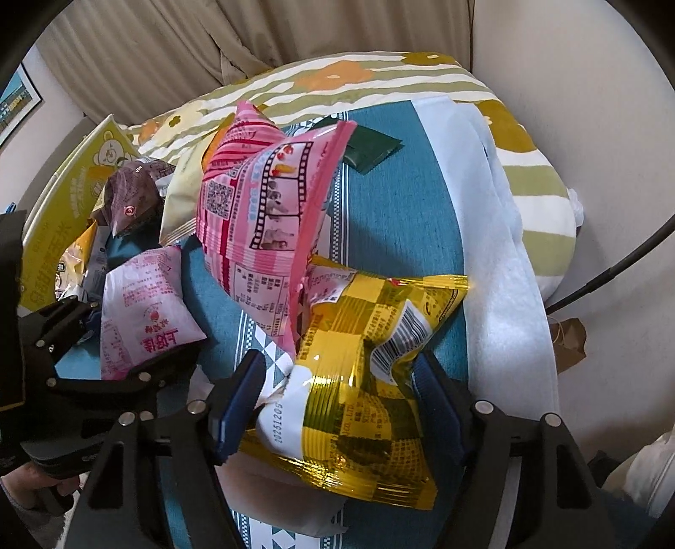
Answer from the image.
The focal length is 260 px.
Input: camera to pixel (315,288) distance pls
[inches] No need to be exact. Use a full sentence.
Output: The camera sees pixel (315,288) at a depth of 5 inches.
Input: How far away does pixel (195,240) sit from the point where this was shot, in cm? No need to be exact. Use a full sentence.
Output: Along the camera's viewing axis, pixel (195,240) is 21 centimetres out.
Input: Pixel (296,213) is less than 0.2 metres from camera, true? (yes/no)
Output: Yes
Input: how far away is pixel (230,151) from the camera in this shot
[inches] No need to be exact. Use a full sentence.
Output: Pixel (230,151) is at a depth of 4 inches.
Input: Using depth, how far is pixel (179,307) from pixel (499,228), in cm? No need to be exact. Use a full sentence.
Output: Taking depth into account, pixel (179,307) and pixel (499,228) are 20 centimetres apart.
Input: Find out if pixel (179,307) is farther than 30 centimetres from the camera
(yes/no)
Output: No
